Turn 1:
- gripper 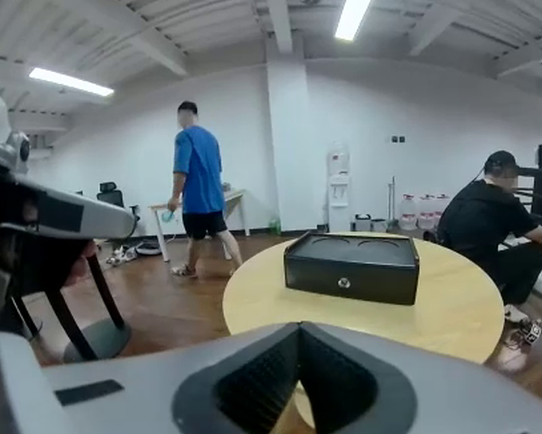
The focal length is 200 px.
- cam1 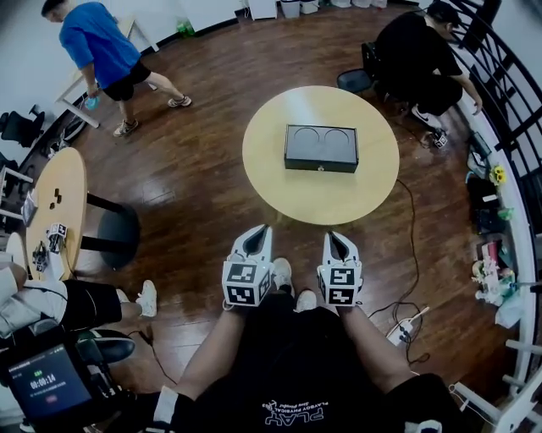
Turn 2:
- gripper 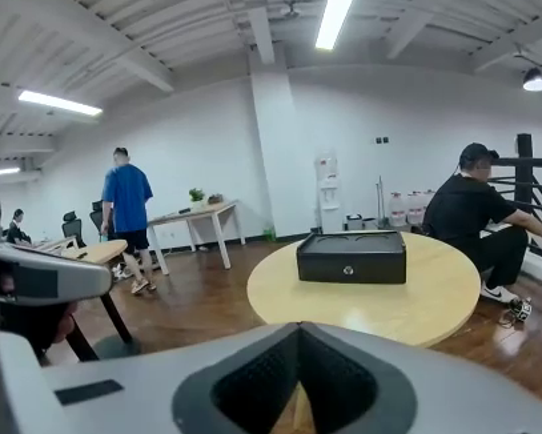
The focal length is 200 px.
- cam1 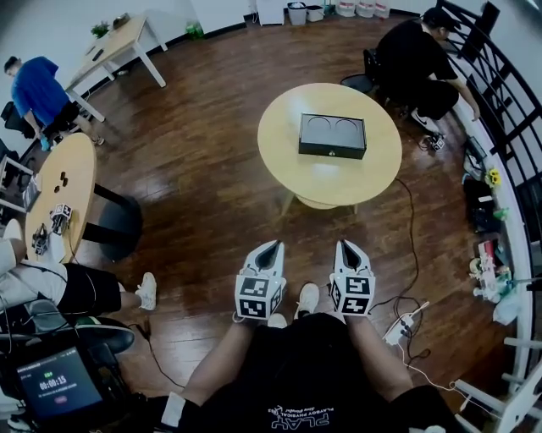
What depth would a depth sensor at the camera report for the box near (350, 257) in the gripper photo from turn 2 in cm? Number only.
39

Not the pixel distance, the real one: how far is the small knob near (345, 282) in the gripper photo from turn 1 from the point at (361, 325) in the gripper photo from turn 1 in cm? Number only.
8

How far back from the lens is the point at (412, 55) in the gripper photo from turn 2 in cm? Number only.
229

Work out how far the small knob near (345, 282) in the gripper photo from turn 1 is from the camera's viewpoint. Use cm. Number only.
32

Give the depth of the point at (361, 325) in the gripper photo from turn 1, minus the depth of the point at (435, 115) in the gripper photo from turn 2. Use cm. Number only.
-218

